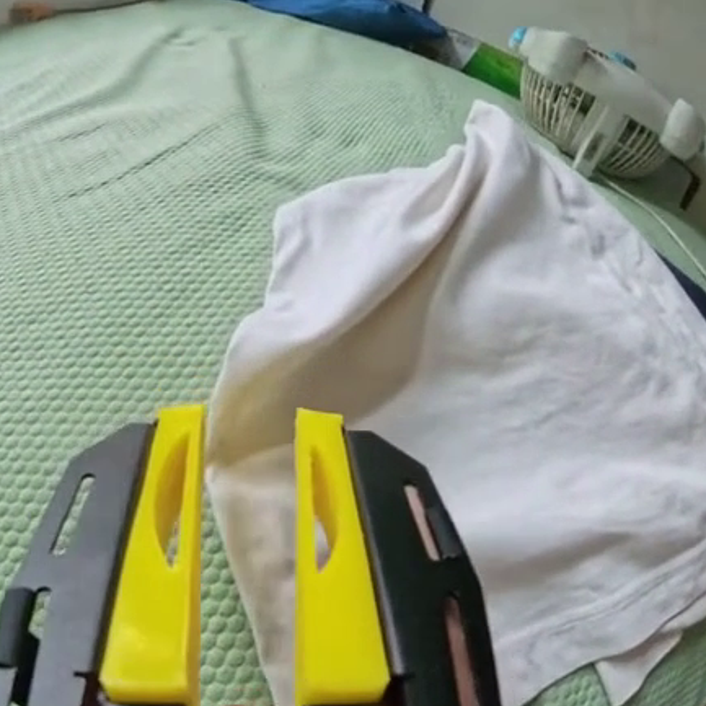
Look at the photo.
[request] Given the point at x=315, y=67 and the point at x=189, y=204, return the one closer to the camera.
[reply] point at x=189, y=204
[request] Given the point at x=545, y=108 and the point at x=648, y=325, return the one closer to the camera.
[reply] point at x=648, y=325
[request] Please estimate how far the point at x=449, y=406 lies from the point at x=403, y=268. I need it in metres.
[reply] 0.073
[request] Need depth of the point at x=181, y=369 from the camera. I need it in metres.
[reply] 0.211
